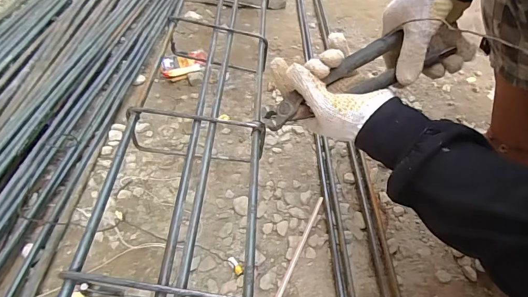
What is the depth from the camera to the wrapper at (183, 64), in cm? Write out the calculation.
Opposite edges: (161, 67), (206, 58)
True size across the line of sight ≈ 9.5 cm
Size in pixels = √((206 - 161)² + (67 - 58)²) = 46 px
Focal length ≈ 350 px
Distance from the camera = focal length · true size / size in pixels = 350 · 9.5 / 46 = 72.3 cm
